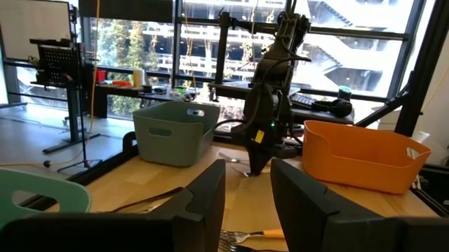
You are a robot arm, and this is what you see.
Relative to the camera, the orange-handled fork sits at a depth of 350 mm.
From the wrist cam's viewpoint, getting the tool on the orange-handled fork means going down.
